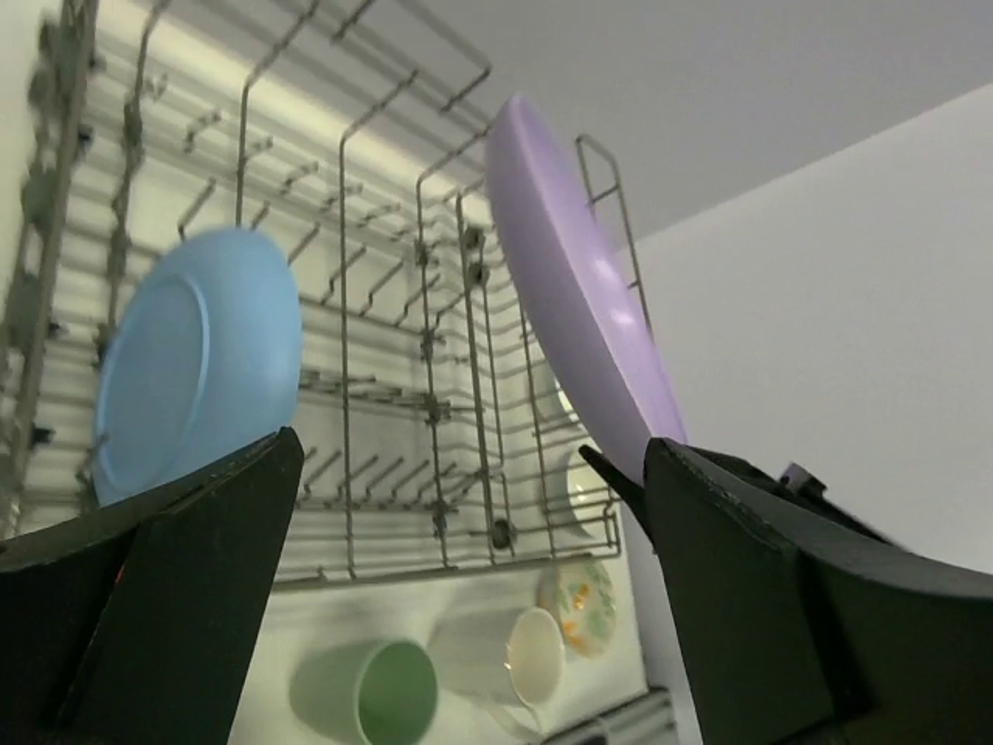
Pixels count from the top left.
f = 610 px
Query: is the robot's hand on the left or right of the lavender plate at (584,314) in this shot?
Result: Left
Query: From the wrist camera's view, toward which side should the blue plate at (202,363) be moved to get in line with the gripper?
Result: Right
